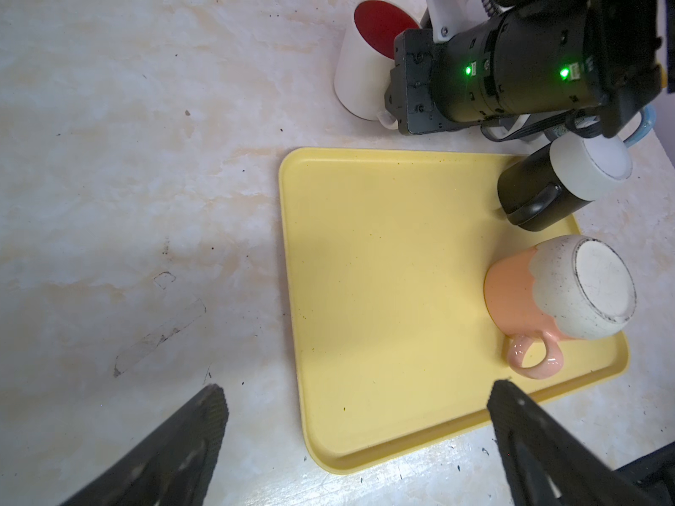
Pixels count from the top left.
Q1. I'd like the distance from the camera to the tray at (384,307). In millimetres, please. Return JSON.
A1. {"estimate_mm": 272}

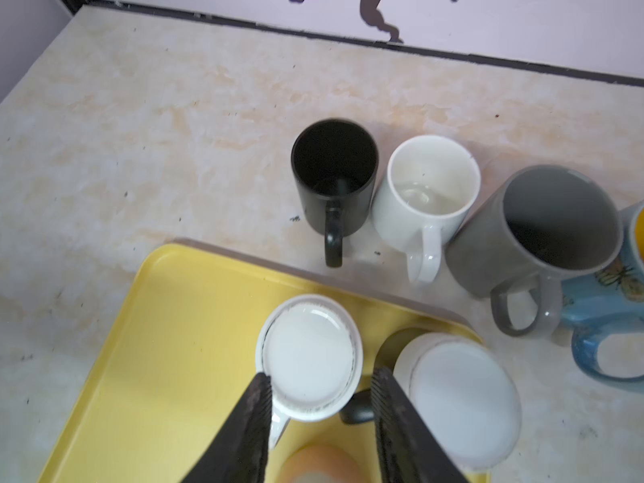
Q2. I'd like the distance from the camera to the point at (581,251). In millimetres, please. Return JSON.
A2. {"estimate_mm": 210}

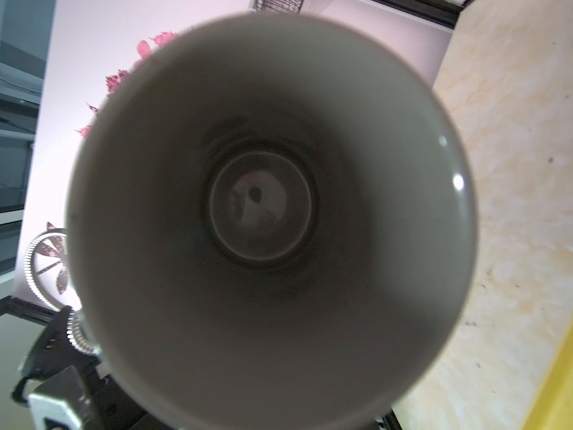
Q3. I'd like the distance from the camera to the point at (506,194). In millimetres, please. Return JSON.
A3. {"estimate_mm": 329}

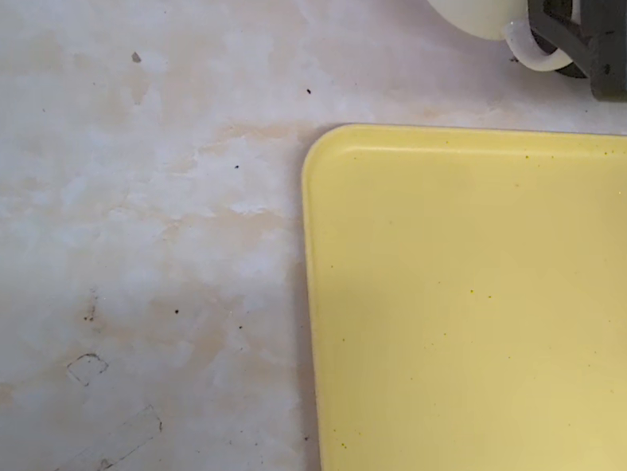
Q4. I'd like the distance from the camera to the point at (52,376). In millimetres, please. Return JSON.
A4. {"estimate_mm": 255}

